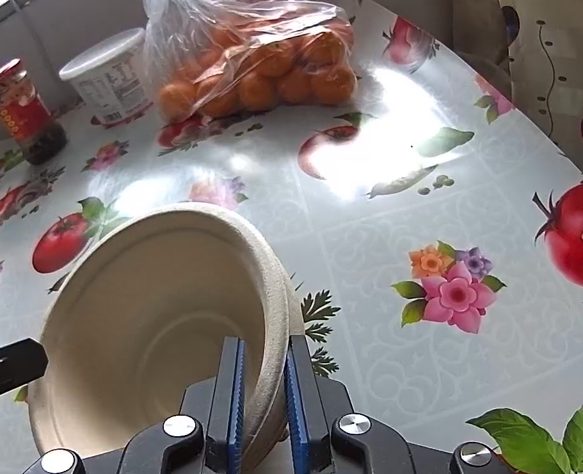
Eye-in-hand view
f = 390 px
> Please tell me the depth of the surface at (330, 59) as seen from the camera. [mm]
310 mm
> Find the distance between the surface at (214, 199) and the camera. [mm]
282 mm
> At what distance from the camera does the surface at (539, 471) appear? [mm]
119 mm
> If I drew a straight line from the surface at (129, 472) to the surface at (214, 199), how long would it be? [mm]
235 mm
